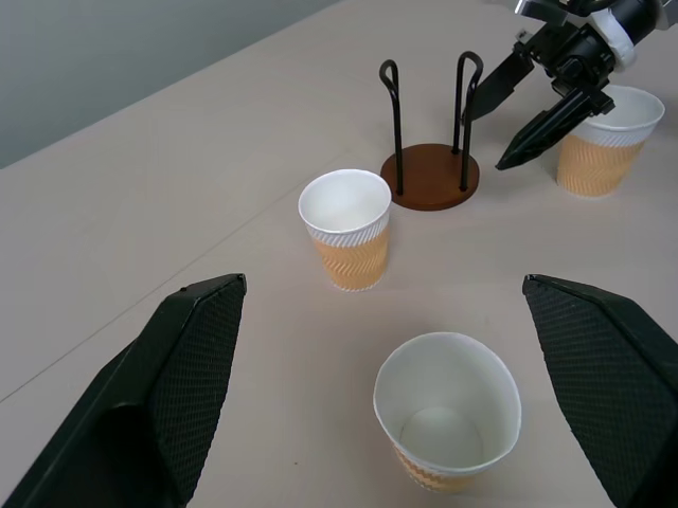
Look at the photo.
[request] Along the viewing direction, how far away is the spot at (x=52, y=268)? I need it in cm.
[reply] 44.9
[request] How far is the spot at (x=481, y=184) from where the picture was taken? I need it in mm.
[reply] 432
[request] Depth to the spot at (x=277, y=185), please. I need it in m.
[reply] 0.482
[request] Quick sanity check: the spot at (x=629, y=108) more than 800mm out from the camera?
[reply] No
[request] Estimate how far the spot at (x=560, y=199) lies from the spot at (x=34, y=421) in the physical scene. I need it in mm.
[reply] 500
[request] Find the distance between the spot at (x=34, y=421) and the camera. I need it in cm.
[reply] 32.9
